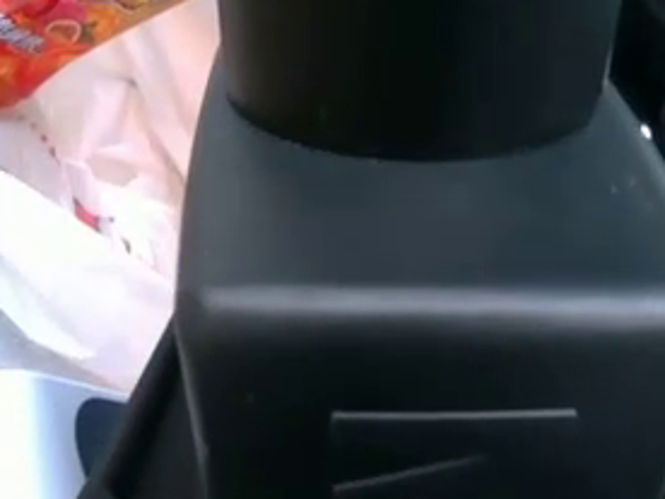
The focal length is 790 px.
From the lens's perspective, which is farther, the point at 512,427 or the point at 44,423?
the point at 44,423

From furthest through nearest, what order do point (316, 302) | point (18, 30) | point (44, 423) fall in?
point (18, 30)
point (44, 423)
point (316, 302)

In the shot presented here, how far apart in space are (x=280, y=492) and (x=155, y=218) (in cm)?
37.7

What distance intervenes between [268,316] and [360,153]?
0.017 m

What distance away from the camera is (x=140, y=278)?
208 mm

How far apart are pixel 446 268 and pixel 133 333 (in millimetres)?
171

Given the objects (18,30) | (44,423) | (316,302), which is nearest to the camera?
(316,302)

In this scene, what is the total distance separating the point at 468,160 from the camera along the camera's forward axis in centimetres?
6.2

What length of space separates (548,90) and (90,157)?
37.5 centimetres

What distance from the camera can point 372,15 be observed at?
0.185ft

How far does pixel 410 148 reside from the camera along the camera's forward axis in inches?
2.41

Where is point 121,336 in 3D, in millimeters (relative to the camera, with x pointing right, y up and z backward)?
(-57, -24, -211)

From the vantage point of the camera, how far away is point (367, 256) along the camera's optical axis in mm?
54

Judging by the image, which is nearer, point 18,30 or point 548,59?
point 548,59

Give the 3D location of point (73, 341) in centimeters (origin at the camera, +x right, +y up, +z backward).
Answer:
(-6.9, -2.5, -20.8)

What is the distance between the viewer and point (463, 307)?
0.168ft

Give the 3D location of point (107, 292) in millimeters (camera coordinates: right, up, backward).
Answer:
(-59, -12, -206)

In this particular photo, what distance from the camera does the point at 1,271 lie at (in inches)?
7.77

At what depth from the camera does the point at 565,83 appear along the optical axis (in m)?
0.062

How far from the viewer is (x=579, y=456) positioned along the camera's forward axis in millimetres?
57

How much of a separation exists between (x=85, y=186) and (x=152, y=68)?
9.0 centimetres

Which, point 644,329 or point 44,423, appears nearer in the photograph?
point 644,329
